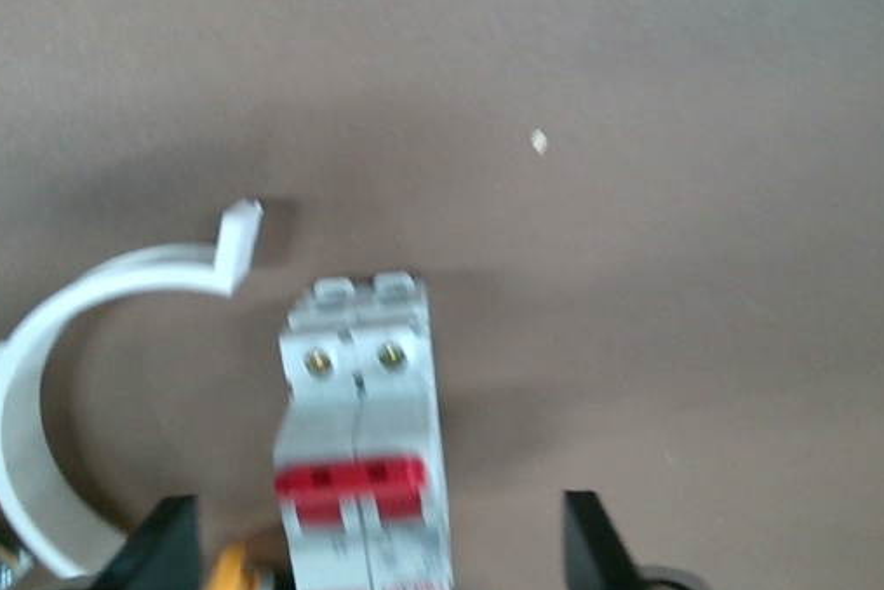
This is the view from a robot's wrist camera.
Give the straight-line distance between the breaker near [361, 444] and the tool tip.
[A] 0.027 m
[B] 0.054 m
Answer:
[A]
